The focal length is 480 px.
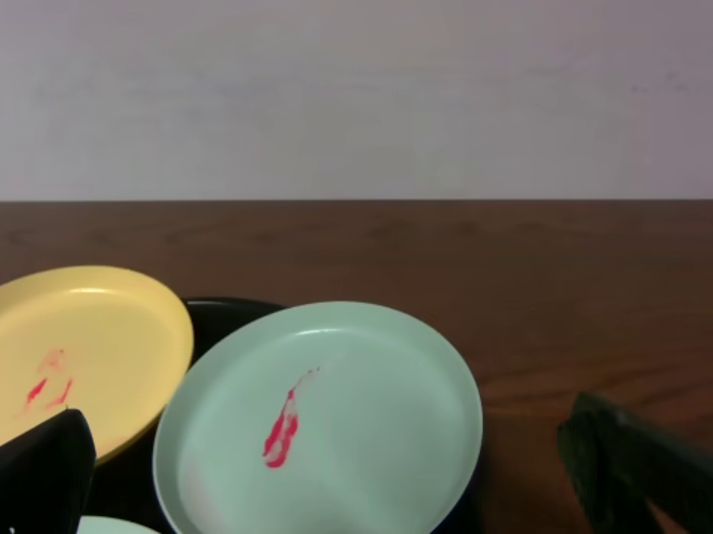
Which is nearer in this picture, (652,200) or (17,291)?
(17,291)

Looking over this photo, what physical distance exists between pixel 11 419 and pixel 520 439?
30.9 centimetres

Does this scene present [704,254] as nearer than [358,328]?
No

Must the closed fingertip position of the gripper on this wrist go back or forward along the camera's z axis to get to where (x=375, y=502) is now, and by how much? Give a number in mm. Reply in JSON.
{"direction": "forward", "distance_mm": 150}

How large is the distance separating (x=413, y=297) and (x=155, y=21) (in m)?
0.409

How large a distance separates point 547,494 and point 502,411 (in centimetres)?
24.2

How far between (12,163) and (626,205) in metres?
0.759

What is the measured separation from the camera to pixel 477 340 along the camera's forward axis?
373mm

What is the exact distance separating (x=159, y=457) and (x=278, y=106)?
0.420m

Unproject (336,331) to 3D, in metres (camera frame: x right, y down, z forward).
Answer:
(-0.015, 0.045, 0.336)

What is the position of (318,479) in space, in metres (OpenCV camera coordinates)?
(-0.021, 0.113, 0.256)

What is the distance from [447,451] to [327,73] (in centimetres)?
42.7

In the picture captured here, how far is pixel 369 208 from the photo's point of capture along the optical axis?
1.877 feet

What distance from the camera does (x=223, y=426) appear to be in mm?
282

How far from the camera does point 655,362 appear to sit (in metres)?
0.353

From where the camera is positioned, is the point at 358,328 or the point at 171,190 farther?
the point at 171,190

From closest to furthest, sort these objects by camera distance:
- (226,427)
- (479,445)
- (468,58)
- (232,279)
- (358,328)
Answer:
(479,445), (226,427), (358,328), (232,279), (468,58)

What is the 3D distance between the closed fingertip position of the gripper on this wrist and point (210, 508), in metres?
0.185

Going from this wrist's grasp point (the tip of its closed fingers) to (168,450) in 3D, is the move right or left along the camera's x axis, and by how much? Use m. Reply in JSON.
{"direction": "left", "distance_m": 0.096}

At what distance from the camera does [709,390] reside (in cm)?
33.2

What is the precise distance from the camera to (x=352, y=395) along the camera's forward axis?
11.70 inches

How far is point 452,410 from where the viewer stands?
0.898ft

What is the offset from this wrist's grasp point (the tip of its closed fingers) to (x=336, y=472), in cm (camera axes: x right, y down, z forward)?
(-0.3, 7.6, 16.5)

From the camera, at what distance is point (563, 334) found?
14.91 inches

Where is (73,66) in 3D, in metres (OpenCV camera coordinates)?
(-0.330, -0.235, 0.531)

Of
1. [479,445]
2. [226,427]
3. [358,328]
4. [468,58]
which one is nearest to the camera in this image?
[479,445]

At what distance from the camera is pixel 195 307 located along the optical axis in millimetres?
381
